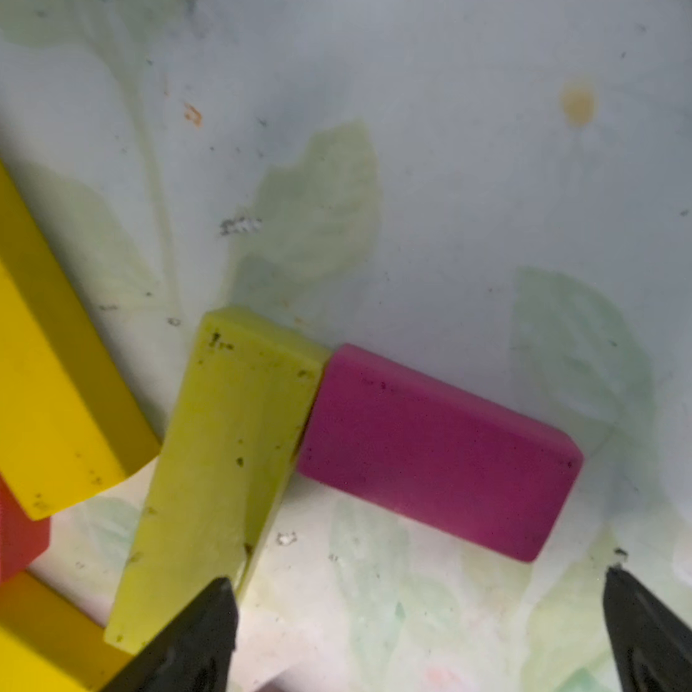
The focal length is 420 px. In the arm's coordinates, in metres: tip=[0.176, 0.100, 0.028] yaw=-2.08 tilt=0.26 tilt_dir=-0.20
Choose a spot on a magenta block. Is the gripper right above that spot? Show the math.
Magenta block: at (436, 453)
Going straight down, the gripper lands at: (414, 528)
Error right in the image: about 0.006 m
Error up in the image: about 0.028 m
Image right, in the arm's axes = (cos(yaw), sin(yaw)) = (cos(-2.08), sin(-2.08)) = (-0.487, -0.873)
Image up, in the arm's axes = (-sin(yaw), cos(yaw)) = (0.873, -0.487)
Move = error right * image right + error up * image up = 0.006 * (-0.487, -0.873) + 0.028 * (0.873, -0.487) = (0.022, -0.019) m
New position = tip + move = (0.176, 0.100) + (0.022, -0.019) = (0.198, 0.081) m
Distance to move = sqrt(0.022^2 + (-0.019)^2) = 0.029 m
Lined up (within 0.02 m)? 0.029 >= 0.02, so no
